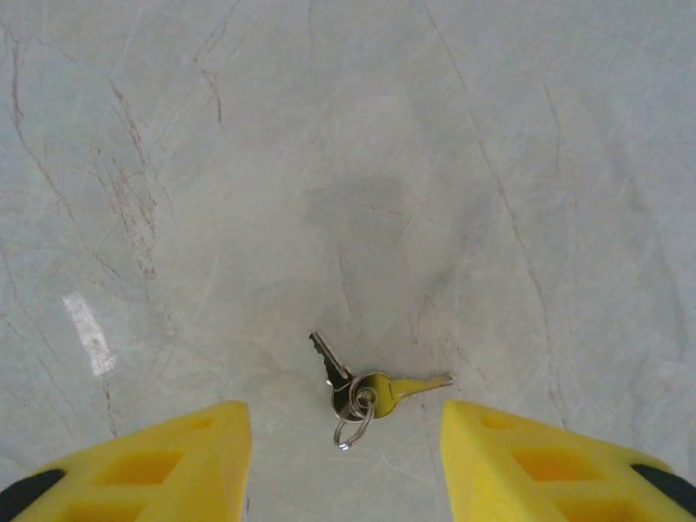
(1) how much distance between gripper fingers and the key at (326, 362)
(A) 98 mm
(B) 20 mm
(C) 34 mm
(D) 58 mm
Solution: C
